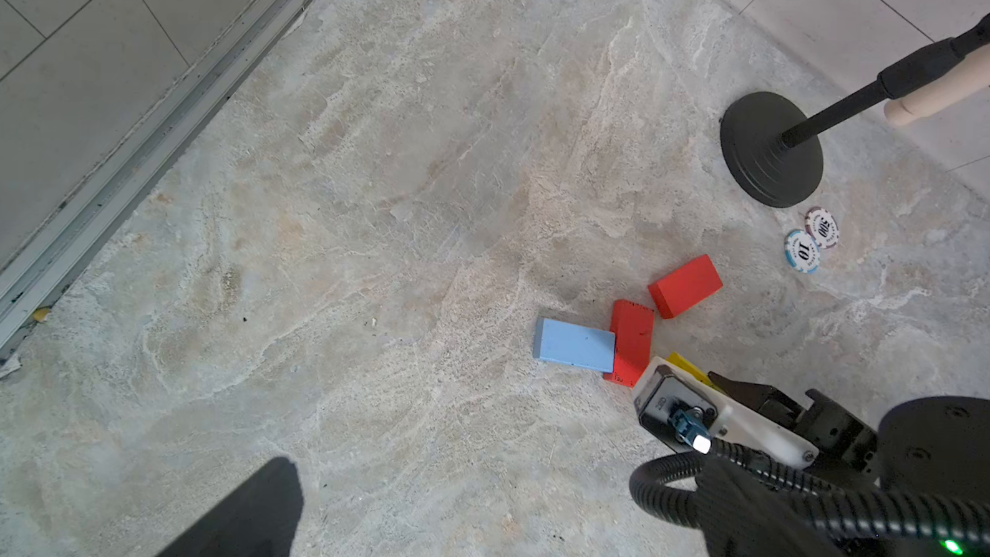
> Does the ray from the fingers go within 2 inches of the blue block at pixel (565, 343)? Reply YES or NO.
NO.
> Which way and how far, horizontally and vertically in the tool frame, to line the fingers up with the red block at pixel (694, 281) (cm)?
Right 16.1 centimetres; down 10.2 centimetres.
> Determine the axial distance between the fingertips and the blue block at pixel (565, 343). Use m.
Roughly 0.175 metres.
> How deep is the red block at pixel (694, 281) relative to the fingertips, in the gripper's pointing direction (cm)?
Roughly 22.9 centimetres.
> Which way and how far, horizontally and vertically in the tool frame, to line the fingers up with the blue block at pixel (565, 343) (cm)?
Right 4.7 centimetres; down 11.7 centimetres.
